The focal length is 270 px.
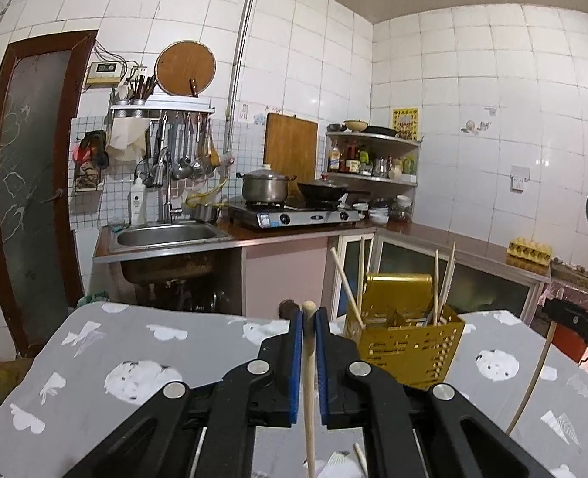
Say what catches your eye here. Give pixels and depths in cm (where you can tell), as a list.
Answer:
- sink (168, 236): 113.0 cm
- yellow perforated utensil holder (408, 343): 28.9 cm
- stove (295, 216): 134.6 cm
- table (133, 356): 34.6 cm
- wooden chopstick (309, 400)

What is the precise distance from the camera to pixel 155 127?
4.035ft

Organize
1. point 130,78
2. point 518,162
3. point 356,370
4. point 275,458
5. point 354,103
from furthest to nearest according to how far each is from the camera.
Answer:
point 354,103, point 518,162, point 130,78, point 275,458, point 356,370

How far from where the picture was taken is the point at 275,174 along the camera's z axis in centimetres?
136.8

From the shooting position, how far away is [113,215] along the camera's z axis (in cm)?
123.7

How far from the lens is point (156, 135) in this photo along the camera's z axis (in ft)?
4.080

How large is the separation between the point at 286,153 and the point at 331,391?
1852mm

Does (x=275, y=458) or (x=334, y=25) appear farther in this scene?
(x=334, y=25)

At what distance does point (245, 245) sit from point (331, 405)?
108.0 cm

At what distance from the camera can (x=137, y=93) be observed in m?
1.078

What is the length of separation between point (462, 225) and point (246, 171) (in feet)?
5.183

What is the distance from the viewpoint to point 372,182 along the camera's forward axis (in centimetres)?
217.1

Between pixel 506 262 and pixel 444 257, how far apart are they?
0.362 meters

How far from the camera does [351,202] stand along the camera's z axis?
2.205m

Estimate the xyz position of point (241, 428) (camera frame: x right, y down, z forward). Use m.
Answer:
(-0.013, 0.044, 0.051)

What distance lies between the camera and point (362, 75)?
6.884 ft

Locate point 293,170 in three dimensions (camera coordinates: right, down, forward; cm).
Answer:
(-0.6, -48.5, 187.7)

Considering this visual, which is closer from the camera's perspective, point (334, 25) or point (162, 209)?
point (162, 209)
